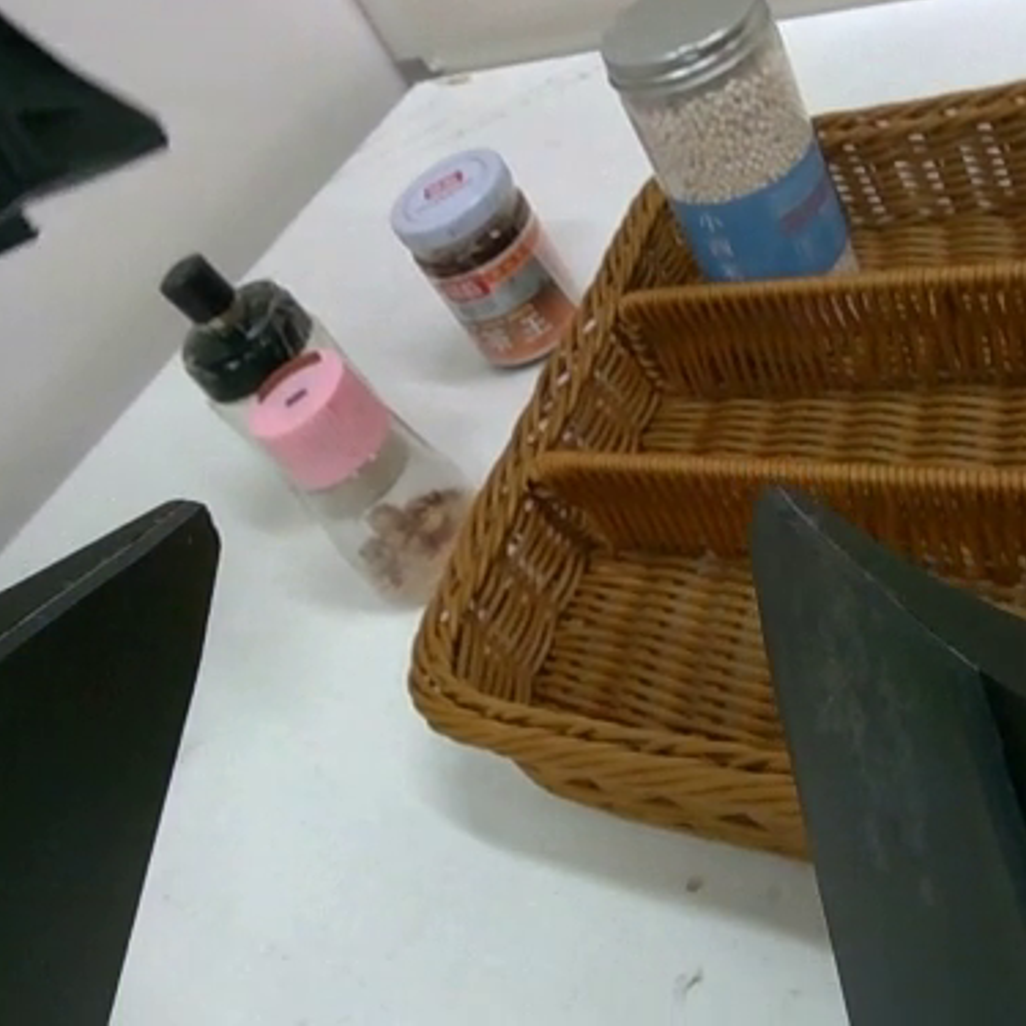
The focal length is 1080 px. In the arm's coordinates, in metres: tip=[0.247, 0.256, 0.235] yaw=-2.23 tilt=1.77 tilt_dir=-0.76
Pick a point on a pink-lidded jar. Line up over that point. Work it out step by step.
Pink-lidded jar: at (387, 499)
Going straight down, the gripper lands: below the image
Error right in the image ≈ -0.133 m
Error up in the image ≈ 0.207 m
Image right, in the arm's axes = (cos(yaw), sin(yaw)) = (cos(-2.23), sin(-2.23)) = (-0.612, -0.790)
Image up, in the arm's axes = (-sin(yaw), cos(yaw)) = (0.790, -0.612)
Move = error right * image right + error up * image up = -0.133 * (-0.612, -0.790) + 0.207 * (0.790, -0.612) = (0.245, -0.022) m
Target = tip + move = (0.247, 0.256) + (0.245, -0.022) = (0.492, 0.234) m
Length of the move = sqrt(0.245^2 + (-0.022)^2) = 0.246 m
Lined up before the move (within 0.02 m)? 0.246 >= 0.02, so no
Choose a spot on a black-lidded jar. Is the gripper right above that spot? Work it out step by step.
Black-lidded jar: at (253, 329)
Going straight down, the gripper lands: below the image
Error right in the image ≈ -0.176 m
Error up in the image ≈ 0.284 m
Image right, in the arm's axes = (cos(yaw), sin(yaw)) = (cos(-2.23), sin(-2.23)) = (-0.612, -0.790)
Image up, in the arm's axes = (-sin(yaw), cos(yaw)) = (0.790, -0.612)
Move = error right * image right + error up * image up = -0.176 * (-0.612, -0.790) + 0.284 * (0.790, -0.612) = (0.332, -0.035) m
Target = tip + move = (0.247, 0.256) + (0.332, -0.035) = (0.579, 0.221) m
Length of the move = sqrt(0.332^2 + (-0.035)^2) = 0.334 m
Lined up (within 0.02 m)? 0.334 >= 0.02, so no
